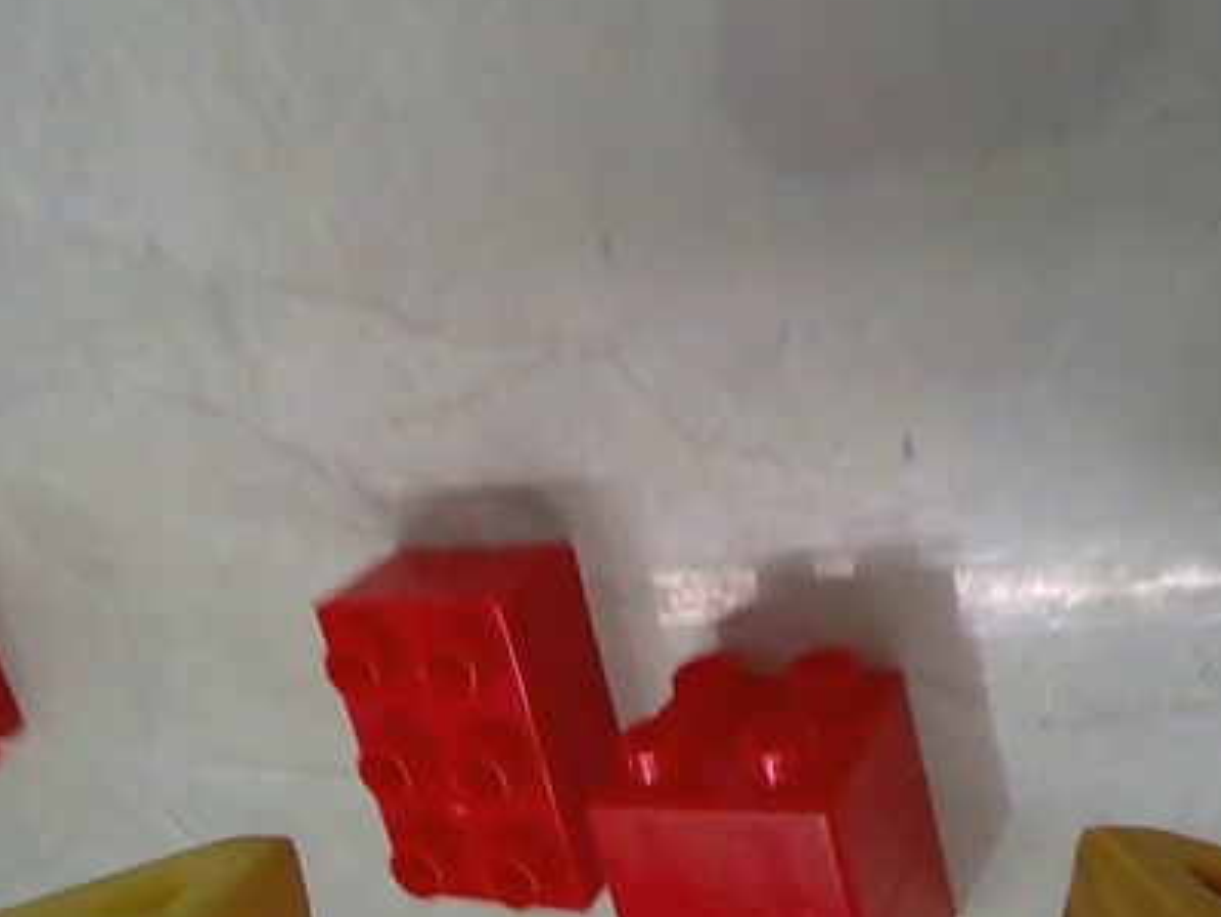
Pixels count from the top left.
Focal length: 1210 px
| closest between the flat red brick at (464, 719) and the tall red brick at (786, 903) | tall red brick |
